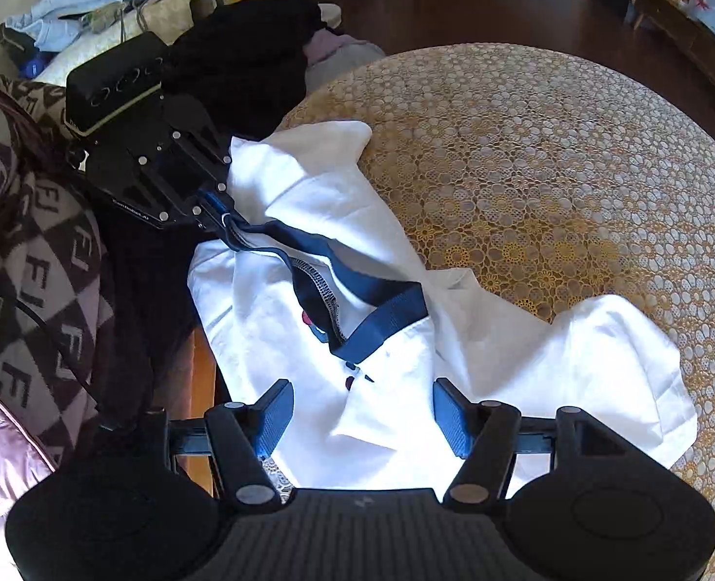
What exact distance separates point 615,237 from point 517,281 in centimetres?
9.2

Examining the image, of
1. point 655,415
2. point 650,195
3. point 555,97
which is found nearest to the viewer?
point 655,415

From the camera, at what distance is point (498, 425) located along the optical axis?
0.260 feet

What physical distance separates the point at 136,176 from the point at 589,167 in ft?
1.109

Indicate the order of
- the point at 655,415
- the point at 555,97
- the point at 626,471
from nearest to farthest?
the point at 626,471
the point at 655,415
the point at 555,97

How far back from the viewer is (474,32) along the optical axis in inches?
41.45

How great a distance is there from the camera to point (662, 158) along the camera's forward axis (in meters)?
0.229

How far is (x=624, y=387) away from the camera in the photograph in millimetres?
173

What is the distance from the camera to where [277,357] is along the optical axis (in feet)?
0.697

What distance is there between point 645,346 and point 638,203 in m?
0.122

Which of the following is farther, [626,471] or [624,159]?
[624,159]

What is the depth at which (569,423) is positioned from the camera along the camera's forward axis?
0.241 feet

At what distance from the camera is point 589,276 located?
212 millimetres

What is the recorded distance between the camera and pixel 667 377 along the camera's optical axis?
0.556ft

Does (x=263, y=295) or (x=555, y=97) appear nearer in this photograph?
(x=263, y=295)

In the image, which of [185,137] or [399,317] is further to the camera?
[185,137]

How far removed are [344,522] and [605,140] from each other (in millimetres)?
337

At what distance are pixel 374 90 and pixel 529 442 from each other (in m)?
0.313

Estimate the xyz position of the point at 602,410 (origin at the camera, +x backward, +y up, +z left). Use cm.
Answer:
(-17.3, -7.1, -14.6)

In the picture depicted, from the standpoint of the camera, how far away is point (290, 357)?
21.0 cm

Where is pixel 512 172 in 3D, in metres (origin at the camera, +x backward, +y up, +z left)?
(-0.249, 0.090, -0.117)

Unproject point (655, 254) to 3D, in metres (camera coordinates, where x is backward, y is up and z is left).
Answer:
(-0.207, 0.029, -0.224)
